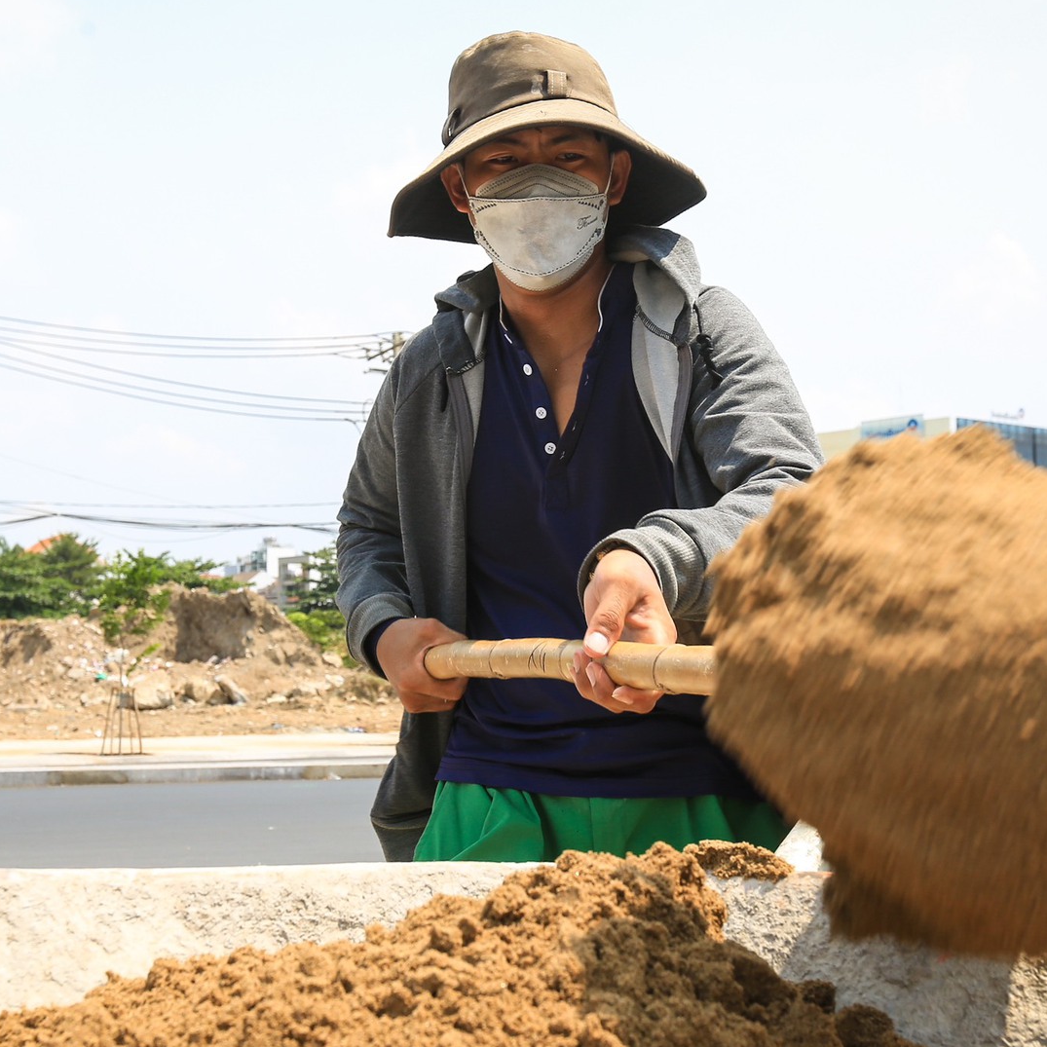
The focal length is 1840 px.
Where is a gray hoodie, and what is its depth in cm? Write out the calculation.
Position in the image: (435, 438)
Opposite edges: (348, 631), (751, 321)
Span in the image = sqrt((751 - 348)^2 + (631 - 321)^2) = 508 px
True span ≈ 58.3 cm
Distance = focal length * true span / span in the image = 1840 * 58.3 / 508 = 211.2 cm
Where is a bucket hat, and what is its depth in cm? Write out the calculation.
Position in the image: (535, 103)
Opposite edges: (445, 127), (691, 169)
Span in the image = sqrt((691 - 445)^2 + (169 - 127)^2) = 250 px
True span ≈ 28.5 cm
Distance = focal length * true span / span in the image = 1840 * 28.5 / 250 = 209.8 cm
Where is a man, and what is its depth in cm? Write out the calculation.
Position in the image: (558, 477)
Opposite edges: (546, 857), (570, 45)
Span in the image = sqrt((570 - 546)^2 + (857 - 45)^2) = 812 px
True span ≈ 92.3 cm
Distance = focal length * true span / span in the image = 1840 * 92.3 / 812 = 209.2 cm
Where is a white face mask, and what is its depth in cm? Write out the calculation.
Position in the image: (539, 224)
Opposite edges: (470, 224), (605, 224)
Span in the image = 605 - 470 = 135 px
True span ≈ 15.3 cm
Distance = focal length * true span / span in the image = 1840 * 15.3 / 135 = 208.5 cm
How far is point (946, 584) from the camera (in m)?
1.309
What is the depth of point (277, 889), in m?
1.726
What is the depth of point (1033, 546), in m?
1.320
